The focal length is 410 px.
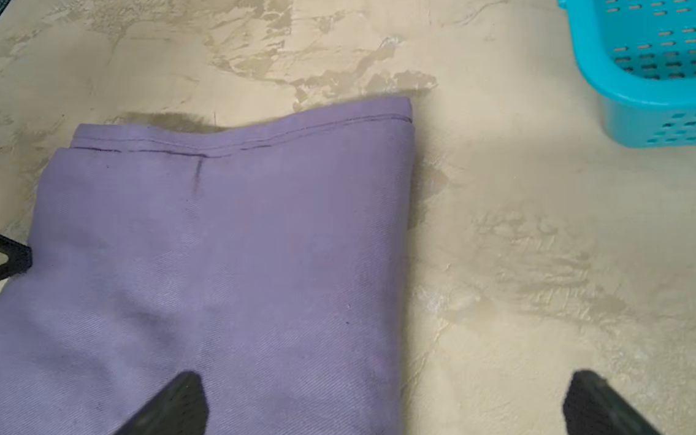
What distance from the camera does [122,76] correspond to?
1.509 ft

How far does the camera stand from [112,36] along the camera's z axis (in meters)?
0.494

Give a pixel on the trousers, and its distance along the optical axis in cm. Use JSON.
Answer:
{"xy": [216, 279], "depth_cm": 31.4}

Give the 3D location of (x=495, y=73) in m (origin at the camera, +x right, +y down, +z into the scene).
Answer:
(0.118, -0.107, 0.310)

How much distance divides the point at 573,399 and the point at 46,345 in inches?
14.09

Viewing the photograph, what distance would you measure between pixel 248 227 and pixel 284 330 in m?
0.078

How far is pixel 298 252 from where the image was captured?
0.954ft

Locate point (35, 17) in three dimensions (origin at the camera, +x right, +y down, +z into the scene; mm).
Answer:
(-416, -252, 568)

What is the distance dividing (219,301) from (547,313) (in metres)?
0.218

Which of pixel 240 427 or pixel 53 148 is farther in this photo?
pixel 53 148

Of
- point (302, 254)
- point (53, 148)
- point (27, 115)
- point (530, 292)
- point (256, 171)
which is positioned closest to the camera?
point (530, 292)

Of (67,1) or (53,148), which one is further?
(67,1)

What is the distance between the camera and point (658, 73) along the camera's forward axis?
0.864 ft

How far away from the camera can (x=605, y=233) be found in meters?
0.248

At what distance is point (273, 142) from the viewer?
33.0cm

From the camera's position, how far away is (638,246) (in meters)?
0.240

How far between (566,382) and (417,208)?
5.24 inches

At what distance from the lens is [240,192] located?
1.068ft
